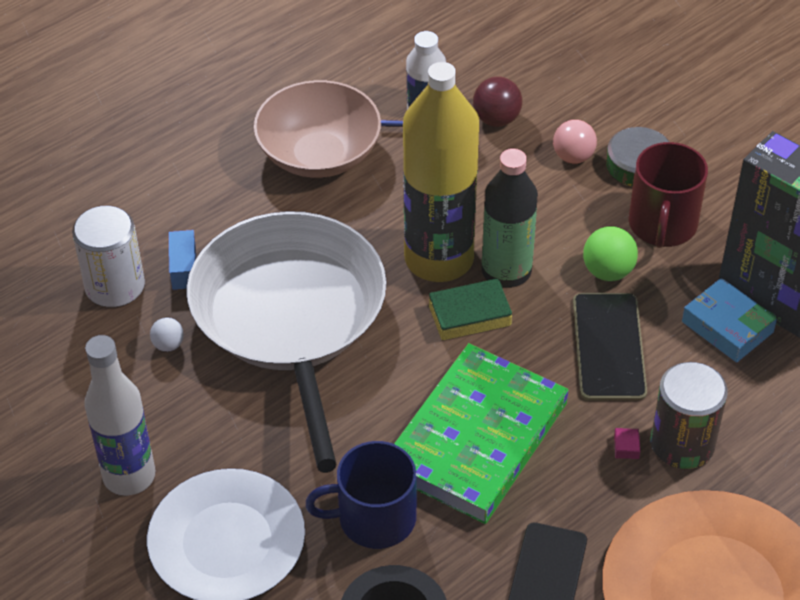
The Euclidean distance from the box seen at <729, 320> to the phone seen at <609, 347> measures 0.15 m.
Seen from the camera, the phone seen at <609, 347> lies at a depth of 2.05 m.
Seen from the camera, the box seen at <729, 320> lies at a depth of 2.05 m.
From the can seen at <108, 256> to the ball seen at <575, 141> it is 0.62 m.
Looking through the camera, the can seen at <108, 256> is about 2.04 m away.
In this image, the depth of the ball seen at <575, 141> is roughly 2.22 m.
The estimated distance from the surface at <479, 333> to the surface at <87, 526> is 0.52 m.
The 3D distance between the surface at <739, 220> and the surface at <617, 166> comes to 0.25 m.
